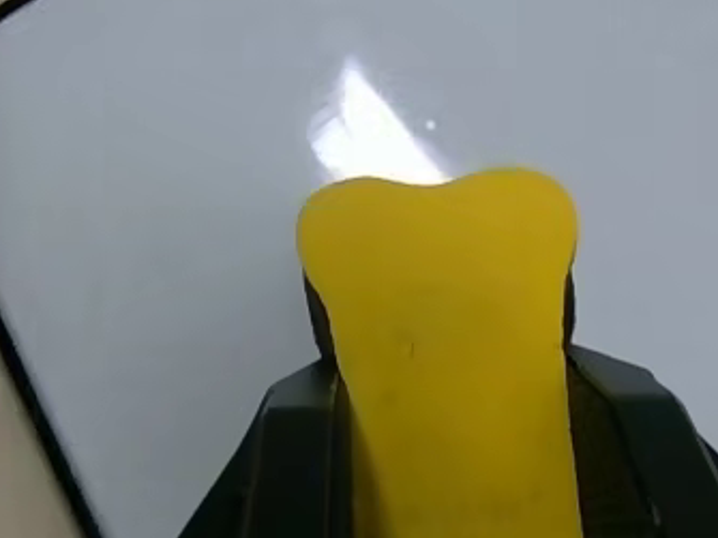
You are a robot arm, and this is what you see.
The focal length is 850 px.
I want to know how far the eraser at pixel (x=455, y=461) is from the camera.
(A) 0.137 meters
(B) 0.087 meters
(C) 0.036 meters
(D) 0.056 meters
(B) 0.087 meters
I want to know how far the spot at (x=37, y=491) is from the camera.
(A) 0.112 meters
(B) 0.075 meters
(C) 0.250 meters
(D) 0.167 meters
(D) 0.167 meters
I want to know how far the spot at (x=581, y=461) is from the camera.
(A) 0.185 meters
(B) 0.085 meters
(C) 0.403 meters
(B) 0.085 meters
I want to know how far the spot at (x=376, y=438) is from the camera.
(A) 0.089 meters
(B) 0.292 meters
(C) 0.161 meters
(A) 0.089 meters
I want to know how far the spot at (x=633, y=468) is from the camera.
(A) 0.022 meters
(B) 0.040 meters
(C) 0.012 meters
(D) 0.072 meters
(D) 0.072 meters
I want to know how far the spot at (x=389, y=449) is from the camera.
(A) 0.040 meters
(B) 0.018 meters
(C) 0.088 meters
(C) 0.088 meters
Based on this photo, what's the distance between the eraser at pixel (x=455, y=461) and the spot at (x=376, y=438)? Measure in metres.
0.009 meters.
